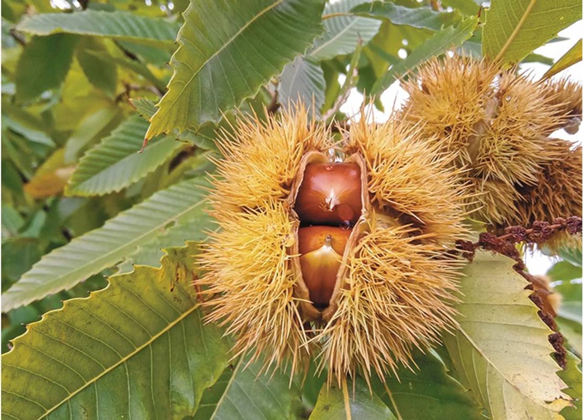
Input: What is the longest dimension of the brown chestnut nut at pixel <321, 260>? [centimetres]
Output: 2.6cm
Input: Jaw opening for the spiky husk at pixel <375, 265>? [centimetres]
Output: 8.1cm
